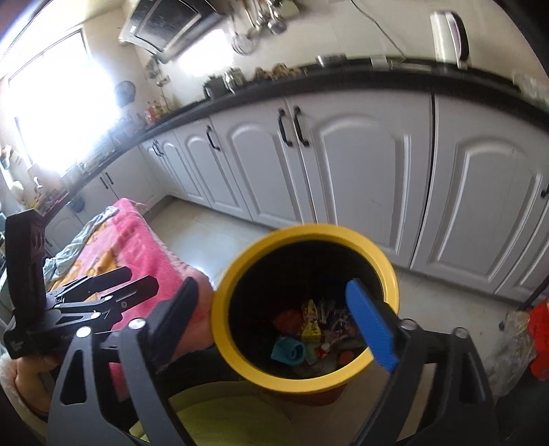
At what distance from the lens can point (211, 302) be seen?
1.000 ft

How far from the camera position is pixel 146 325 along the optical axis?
72mm

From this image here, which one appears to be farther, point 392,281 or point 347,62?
point 347,62

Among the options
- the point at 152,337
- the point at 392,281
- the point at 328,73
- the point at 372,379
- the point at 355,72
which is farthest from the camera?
the point at 372,379

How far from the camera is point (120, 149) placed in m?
1.451

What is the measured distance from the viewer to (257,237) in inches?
46.60

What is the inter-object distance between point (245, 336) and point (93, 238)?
0.669m

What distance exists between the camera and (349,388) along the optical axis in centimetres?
43.2

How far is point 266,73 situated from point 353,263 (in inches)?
40.69

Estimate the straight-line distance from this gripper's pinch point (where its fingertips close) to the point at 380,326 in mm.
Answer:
71

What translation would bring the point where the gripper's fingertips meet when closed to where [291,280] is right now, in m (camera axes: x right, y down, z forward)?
(0.039, 0.079, 0.304)

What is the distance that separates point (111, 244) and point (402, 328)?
65.2 cm

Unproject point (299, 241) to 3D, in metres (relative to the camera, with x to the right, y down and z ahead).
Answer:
(0.047, 0.029, 0.376)

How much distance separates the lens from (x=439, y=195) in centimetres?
41.9

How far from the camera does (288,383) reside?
7.50 inches

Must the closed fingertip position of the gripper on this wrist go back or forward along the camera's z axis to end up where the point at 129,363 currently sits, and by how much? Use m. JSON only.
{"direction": "back", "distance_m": 0.080}

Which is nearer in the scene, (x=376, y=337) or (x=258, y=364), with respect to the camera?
(x=376, y=337)

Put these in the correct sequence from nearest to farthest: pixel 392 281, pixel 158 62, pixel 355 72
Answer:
pixel 392 281
pixel 355 72
pixel 158 62

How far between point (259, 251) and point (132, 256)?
28.7 centimetres

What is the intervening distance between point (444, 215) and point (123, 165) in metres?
2.133

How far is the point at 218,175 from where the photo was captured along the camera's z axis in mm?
1045

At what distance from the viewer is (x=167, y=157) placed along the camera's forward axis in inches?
51.78

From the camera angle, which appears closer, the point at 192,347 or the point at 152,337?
the point at 152,337

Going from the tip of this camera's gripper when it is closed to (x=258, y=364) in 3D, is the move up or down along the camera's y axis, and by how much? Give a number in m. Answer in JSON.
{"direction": "down", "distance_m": 0.171}

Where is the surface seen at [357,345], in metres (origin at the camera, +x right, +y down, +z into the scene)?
(0.176, 0.250, 0.361)

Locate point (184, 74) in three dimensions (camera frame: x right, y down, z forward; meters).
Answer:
(-0.791, -1.341, 1.395)

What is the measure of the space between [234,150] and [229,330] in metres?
0.729
